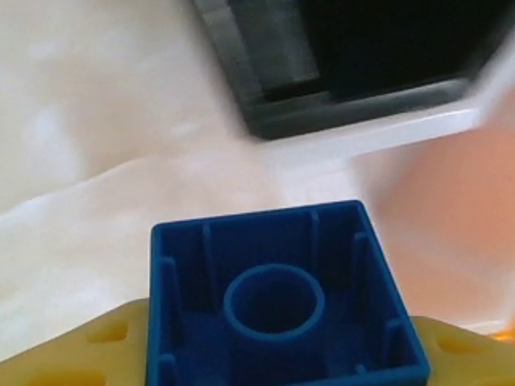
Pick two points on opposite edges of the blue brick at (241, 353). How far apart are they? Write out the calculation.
True size ≈ 3.2 cm
Edges: (146, 365), (415, 333)
Size in pixels = √((415 − 146)² + (365 − 333)²) = 271 px
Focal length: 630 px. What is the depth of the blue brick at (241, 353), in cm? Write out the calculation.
Distance from the camera = focal length × true size / size in pixels = 630 × 3.2 / 271 = 7.4 cm
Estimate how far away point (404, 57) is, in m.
0.185
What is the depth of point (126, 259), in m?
0.201
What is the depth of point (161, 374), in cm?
7.1
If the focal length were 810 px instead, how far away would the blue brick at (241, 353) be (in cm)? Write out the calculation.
Distance from the camera = focal length × true size / size in pixels = 810 × 3.2 / 271 = 9.6 cm
